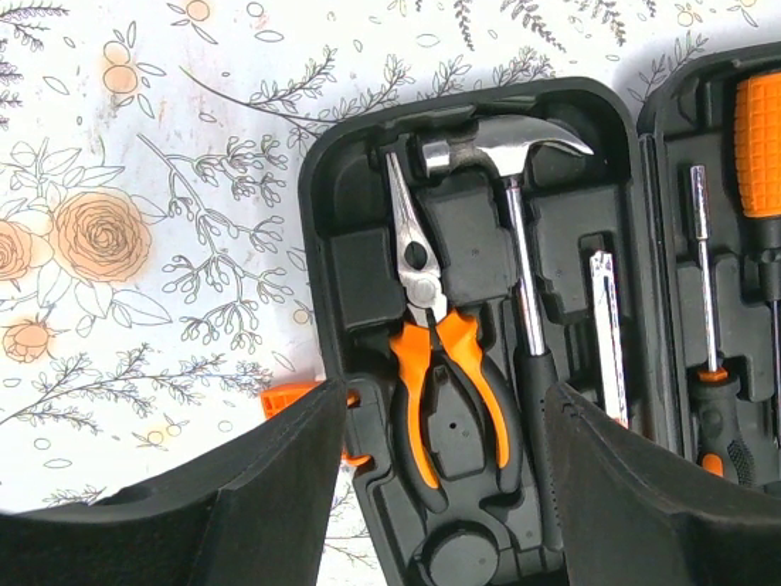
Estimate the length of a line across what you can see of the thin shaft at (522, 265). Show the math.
Real size ≈ 7.9 cm
Edge pixels: (509, 180), (537, 355)
Size in pixels = √((537 − 509)² + (355 − 180)²) = 177 px
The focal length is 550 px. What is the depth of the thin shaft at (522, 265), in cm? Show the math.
Distance from the camera = focal length × real size / size in pixels = 550 × 7.9 / 177 = 24.5 cm
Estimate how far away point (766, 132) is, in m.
0.242
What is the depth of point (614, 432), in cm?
10.6
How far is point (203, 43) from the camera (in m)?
0.224
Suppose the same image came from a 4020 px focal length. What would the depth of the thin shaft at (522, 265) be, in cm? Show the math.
Distance from the camera = focal length × real size / size in pixels = 4020 × 7.9 / 177 = 179.4 cm
